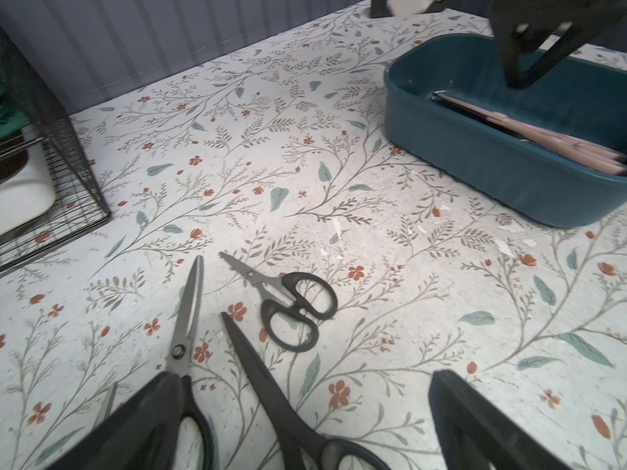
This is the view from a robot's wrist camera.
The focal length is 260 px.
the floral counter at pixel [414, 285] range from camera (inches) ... 8.6
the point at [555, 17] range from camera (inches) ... 6.7
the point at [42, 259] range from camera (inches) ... 9.7
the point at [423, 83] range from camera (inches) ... 14.0
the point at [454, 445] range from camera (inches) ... 3.3
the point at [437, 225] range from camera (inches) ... 9.9
